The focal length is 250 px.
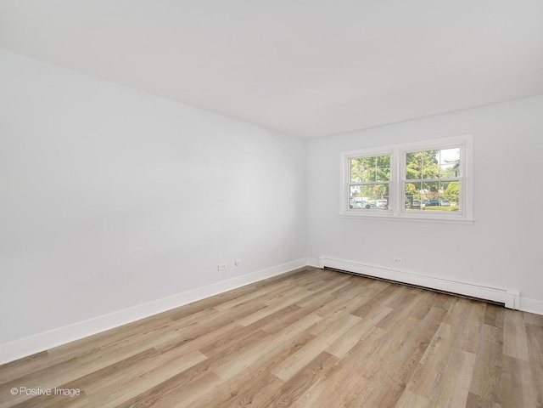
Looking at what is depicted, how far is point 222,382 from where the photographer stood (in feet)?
6.08

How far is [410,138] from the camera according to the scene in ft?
12.9

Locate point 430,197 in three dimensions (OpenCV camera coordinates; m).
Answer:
(2.45, -0.10, 3.84)

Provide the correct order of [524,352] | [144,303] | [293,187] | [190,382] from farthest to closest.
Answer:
[293,187]
[144,303]
[524,352]
[190,382]

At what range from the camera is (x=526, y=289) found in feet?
10.1

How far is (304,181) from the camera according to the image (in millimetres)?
5219

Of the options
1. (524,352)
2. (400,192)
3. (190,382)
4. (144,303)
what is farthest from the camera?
(400,192)

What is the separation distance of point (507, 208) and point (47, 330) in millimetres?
5284

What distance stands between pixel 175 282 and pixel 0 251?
1621mm

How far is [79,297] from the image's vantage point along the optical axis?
2475mm

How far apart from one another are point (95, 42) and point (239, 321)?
293cm

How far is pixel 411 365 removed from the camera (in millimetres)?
2055

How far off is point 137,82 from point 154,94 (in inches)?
12.4

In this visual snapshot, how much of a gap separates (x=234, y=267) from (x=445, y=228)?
10.4 ft

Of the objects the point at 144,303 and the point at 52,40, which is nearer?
the point at 52,40

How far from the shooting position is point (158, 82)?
2678mm

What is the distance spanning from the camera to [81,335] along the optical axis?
8.09 feet

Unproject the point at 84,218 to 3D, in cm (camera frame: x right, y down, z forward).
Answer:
(-187, 15, 250)

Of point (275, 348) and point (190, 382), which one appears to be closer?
point (190, 382)

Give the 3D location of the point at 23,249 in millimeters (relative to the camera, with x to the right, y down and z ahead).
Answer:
(-2183, 399, 2197)

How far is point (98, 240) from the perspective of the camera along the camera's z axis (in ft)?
8.48

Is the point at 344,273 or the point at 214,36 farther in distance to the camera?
the point at 344,273

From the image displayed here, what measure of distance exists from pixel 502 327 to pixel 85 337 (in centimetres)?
430
